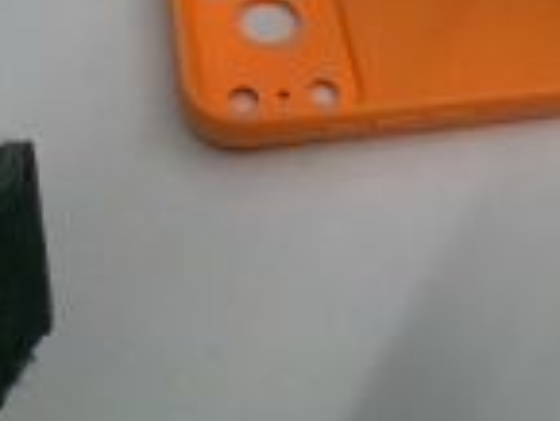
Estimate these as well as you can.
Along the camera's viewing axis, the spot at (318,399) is 17.5 cm out.
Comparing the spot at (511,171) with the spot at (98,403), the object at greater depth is the spot at (511,171).
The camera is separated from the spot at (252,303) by 18.4 cm.
